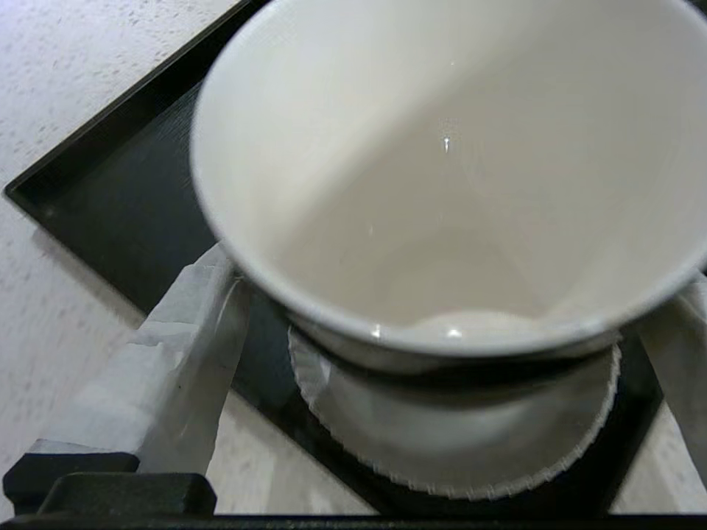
[request] how far away is pixel 261,450 from the camera in this shot
Answer in inches.
[reply] 6.9 inches
[request] how far away is pixel 162,284 from the camera in this shot
Answer in inches.
[reply] 8.3 inches
[request] how far away is pixel 18,266 from the camera in this shot
Answer in inches.
[reply] 9.3 inches
[request] how far away is pixel 277,335 from the camera in this shot
Answer in inches.
[reply] 7.3 inches
[request] how far away is pixel 157,130 from the camera in this shot
Answer in inches.
[reply] 9.9 inches
